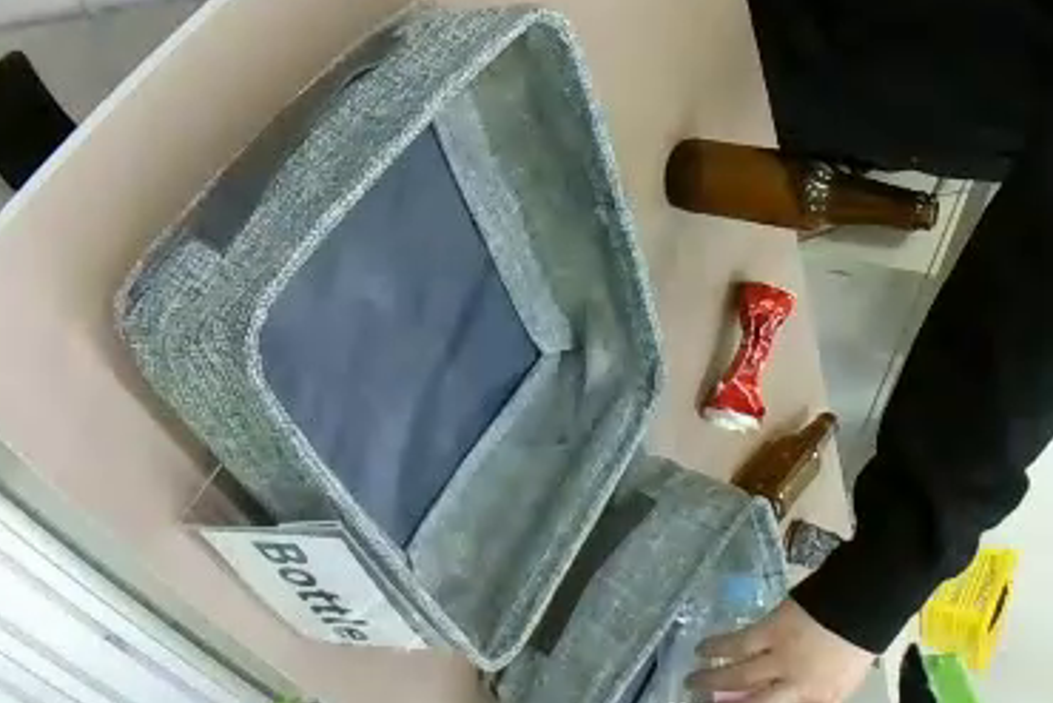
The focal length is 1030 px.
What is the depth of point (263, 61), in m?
0.409
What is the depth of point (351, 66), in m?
0.430
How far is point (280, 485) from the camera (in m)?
0.414
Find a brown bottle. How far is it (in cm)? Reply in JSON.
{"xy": [775, 189], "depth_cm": 67.7}
